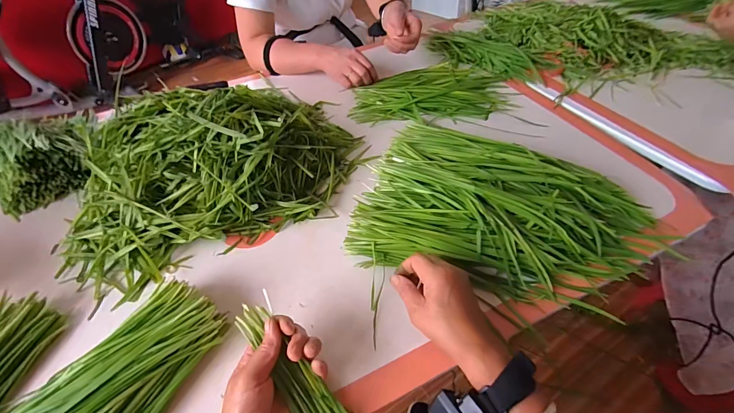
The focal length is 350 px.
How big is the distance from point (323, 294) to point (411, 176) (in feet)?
0.66

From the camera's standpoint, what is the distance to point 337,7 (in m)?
1.01

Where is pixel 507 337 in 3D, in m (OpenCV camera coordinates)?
(0.162, 0.151, 0.409)

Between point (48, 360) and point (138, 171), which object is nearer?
point (48, 360)

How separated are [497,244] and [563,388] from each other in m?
0.84

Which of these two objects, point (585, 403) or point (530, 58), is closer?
point (530, 58)

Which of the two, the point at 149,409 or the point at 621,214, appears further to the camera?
the point at 621,214

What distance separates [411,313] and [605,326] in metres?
1.03

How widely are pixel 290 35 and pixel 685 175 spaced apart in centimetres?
100.7

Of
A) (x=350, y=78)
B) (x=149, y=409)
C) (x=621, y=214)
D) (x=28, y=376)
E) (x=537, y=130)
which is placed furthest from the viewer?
(x=350, y=78)

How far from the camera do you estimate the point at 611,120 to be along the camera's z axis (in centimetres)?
67.3

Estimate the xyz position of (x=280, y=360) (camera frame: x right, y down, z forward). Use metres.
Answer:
(-0.086, 0.153, 0.350)

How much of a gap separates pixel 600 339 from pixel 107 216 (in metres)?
1.32

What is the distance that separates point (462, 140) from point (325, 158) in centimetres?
22.5

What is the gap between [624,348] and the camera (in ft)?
3.61

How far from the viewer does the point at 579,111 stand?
68.5 cm

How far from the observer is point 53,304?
438 mm

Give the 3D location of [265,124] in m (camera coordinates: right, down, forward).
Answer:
(-0.154, -0.124, 0.536)

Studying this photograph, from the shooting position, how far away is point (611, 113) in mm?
687

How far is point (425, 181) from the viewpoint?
0.49m

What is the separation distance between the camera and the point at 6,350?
392 mm

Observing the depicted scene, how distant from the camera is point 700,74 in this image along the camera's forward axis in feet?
2.45

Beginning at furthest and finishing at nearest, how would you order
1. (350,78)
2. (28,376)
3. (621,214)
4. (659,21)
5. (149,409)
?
(659,21) → (350,78) → (621,214) → (28,376) → (149,409)
